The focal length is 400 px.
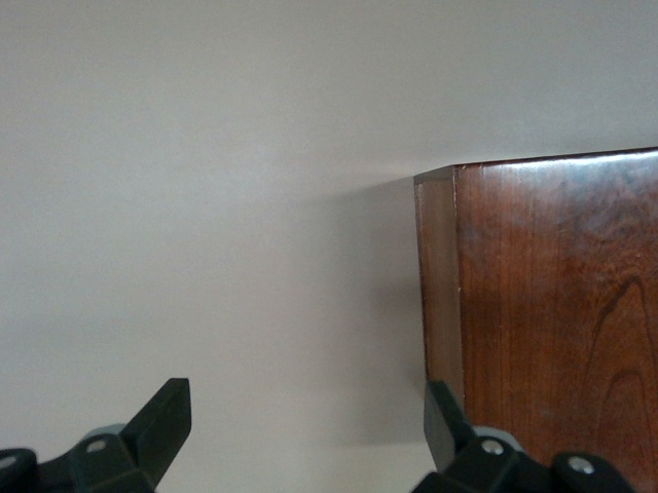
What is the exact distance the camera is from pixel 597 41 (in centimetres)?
53.0

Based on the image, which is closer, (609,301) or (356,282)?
(609,301)

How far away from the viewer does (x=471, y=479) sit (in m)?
0.094

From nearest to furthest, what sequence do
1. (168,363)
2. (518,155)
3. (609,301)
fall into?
(609,301) < (518,155) < (168,363)

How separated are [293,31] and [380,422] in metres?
0.588

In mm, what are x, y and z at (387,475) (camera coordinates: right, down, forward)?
(87, 356, 629)

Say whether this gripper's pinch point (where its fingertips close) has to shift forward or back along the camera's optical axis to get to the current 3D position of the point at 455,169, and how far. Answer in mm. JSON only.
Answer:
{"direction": "forward", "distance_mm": 192}

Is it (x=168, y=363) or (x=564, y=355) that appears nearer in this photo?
(x=564, y=355)

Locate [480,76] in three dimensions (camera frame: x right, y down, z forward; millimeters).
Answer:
(203, -239, 542)

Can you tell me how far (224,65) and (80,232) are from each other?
0.329 m

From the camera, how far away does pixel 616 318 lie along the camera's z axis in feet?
1.201

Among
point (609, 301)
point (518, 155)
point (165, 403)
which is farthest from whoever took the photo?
point (518, 155)

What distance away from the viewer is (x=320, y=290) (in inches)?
23.31

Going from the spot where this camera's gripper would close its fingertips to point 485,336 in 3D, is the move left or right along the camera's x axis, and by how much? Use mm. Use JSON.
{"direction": "right", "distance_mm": 155}

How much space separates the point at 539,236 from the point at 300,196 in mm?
324

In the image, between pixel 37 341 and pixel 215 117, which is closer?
pixel 215 117

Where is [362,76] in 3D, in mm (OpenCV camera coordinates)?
(42, -242, 549)

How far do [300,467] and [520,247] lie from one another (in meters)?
0.496

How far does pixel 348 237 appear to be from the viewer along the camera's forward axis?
580 millimetres

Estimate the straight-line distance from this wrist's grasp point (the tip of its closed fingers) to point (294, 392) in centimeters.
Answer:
48.1

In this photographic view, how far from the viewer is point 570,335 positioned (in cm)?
37.0

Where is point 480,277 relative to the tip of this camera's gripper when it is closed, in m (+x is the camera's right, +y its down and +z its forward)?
(0.147, -0.037, 0.203)

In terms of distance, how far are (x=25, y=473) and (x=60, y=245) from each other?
61.2 cm

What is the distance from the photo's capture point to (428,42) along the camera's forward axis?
21.25 inches

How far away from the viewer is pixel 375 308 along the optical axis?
59.2cm

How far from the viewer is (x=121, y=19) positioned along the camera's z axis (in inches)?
21.75

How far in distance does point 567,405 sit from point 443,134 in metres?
0.364
